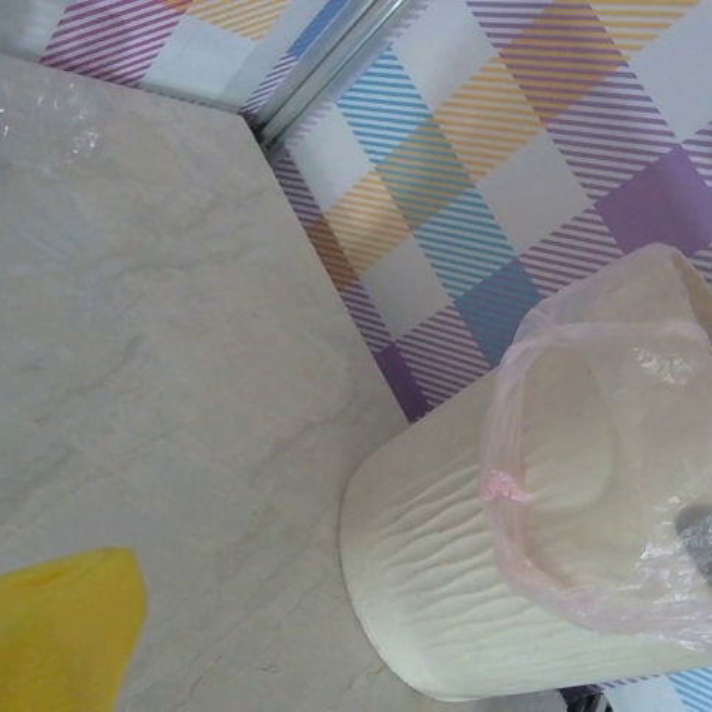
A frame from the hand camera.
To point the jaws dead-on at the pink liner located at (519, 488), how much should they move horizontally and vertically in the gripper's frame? right 0.050 m / down 0.134 m
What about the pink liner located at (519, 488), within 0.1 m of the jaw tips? no
